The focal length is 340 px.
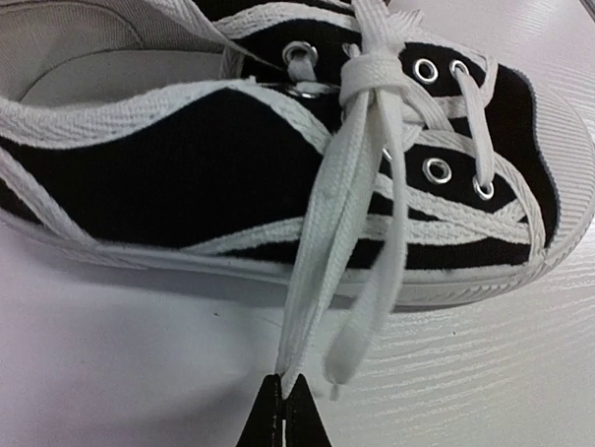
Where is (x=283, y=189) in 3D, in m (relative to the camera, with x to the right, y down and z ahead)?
(-0.003, -0.007, 0.070)

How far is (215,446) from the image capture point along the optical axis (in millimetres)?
100

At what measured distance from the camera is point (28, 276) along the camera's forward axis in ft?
0.354

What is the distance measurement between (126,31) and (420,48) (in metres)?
0.091

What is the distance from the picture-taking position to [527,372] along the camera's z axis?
0.378 ft

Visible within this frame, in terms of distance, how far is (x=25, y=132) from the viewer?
0.049 meters

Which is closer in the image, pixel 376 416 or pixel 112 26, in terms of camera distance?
pixel 112 26

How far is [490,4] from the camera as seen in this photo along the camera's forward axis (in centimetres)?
18.0

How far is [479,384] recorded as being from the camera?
0.113m

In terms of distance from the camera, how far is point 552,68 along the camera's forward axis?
169 millimetres

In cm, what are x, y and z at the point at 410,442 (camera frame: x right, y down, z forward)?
(4.4, 8.4, 10.5)

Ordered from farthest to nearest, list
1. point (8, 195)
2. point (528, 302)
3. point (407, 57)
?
point (528, 302)
point (407, 57)
point (8, 195)

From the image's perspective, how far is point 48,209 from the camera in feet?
0.199

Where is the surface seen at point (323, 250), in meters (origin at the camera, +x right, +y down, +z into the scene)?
(0.005, 0.006, 0.072)

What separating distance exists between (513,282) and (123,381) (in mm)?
144

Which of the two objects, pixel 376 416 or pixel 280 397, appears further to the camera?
pixel 376 416

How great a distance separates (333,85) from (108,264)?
94mm

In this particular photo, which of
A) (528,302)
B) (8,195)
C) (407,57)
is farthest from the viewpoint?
(528,302)

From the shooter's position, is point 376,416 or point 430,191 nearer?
point 430,191

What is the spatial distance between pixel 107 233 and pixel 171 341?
5.7 centimetres

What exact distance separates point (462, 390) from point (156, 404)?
0.117 metres

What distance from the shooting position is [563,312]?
12.4 centimetres

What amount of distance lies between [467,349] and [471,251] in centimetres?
5.5
